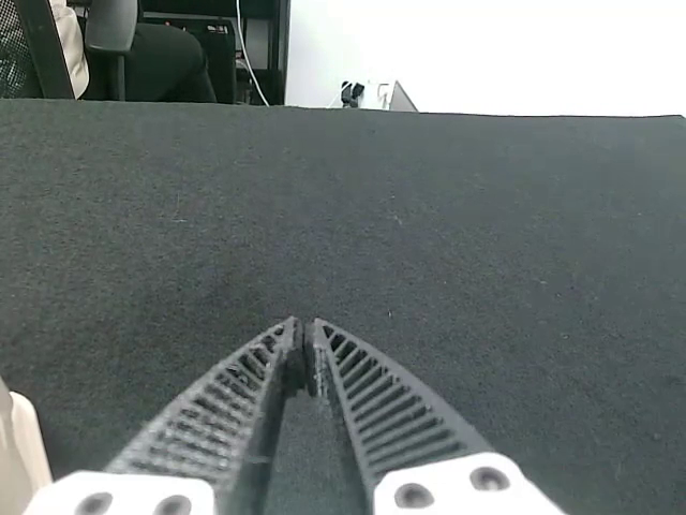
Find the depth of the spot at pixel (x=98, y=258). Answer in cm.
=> I'd say 25.7 cm.
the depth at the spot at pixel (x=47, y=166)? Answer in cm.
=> About 30.6 cm from the camera.
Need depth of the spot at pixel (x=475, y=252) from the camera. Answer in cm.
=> It's about 29.8 cm away.
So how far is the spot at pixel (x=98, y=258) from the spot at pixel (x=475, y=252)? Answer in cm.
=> roughly 21.4 cm
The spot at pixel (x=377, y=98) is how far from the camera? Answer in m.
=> I'd say 1.565 m.
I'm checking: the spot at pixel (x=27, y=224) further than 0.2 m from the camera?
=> Yes
